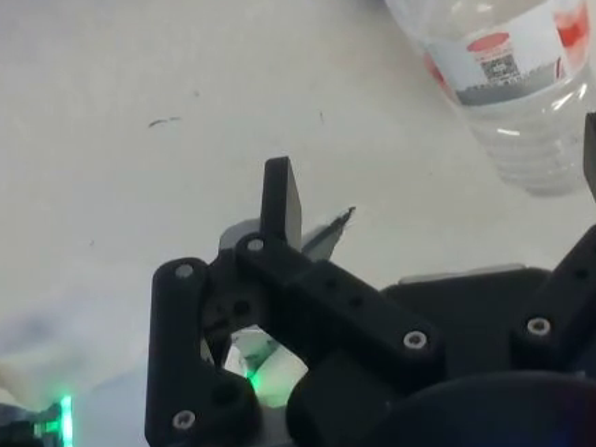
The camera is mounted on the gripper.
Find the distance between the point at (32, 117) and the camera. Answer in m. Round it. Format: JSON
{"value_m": 0.37}
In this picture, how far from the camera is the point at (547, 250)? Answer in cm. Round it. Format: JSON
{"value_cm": 63}
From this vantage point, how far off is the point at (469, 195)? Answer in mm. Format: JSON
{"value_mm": 521}
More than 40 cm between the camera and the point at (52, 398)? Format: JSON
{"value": true}
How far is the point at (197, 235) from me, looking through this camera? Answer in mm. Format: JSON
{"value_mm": 501}
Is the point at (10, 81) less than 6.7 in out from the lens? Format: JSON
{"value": false}
